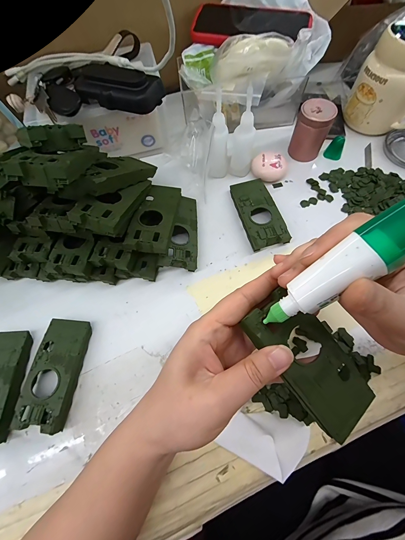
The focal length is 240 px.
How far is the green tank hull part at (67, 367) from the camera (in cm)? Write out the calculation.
Edges: (74, 320), (41, 433)
True span ≈ 12.2 cm
Apparent span = sqrt((74 - 41)^2 + (433 - 320)^2) = 118 px
Depth = focal length * true span / apparent span = 240 * 12.2 / 118 = 24.8 cm
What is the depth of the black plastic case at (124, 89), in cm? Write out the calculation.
Edges: (74, 75), (165, 95)
True span ≈ 11.0 cm
Apparent span = sqrt((165 - 74)^2 + (95 - 75)^2) = 93 px
Depth = focal length * true span / apparent span = 240 * 11.0 / 93 = 28.4 cm
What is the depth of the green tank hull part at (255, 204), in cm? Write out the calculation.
Edges: (247, 181), (272, 245)
True span ≈ 9.0 cm
Apparent span = sqrt((272 - 247)^2 + (245 - 181)^2) = 69 px
Depth = focal length * true span / apparent span = 240 * 9.0 / 69 = 31.3 cm
